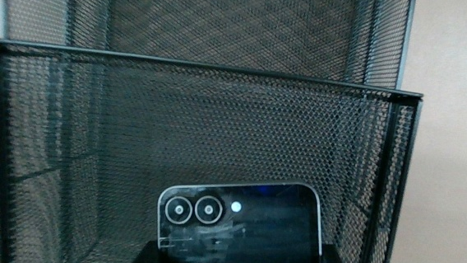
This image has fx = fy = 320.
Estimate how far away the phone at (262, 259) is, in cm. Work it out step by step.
Real span ≈ 7.0 cm
Edges: (161, 259), (320, 259)
Apparent span = 320 - 161 = 159 px
Depth = focal length · real span / apparent span = 320 · 7.0 / 159 = 14.1 cm
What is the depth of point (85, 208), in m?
0.309
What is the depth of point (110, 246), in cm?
33.5
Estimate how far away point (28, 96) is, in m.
0.211
